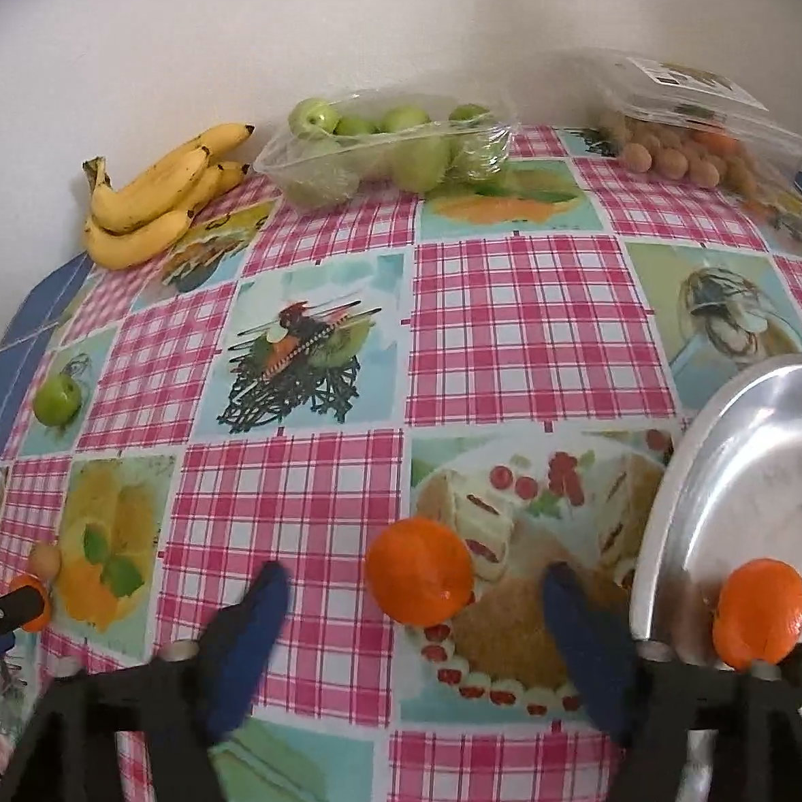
Q: Suppose a half-photo thumbnail must include the green fruit at <56, 404>. Which half, left or right, should it show?
A: Left.
Q: Cropping steadily from the right border, which object starts losing pixels first: the green fruit at <56, 404> or the tangerine at <419, 572>?
A: The tangerine.
Q: Sliding a ruler held flat across the picture from its top edge downward, which of the tangerine at <419, 572> or the green fruit at <56, 404> does the ruler reach first?
A: The green fruit.
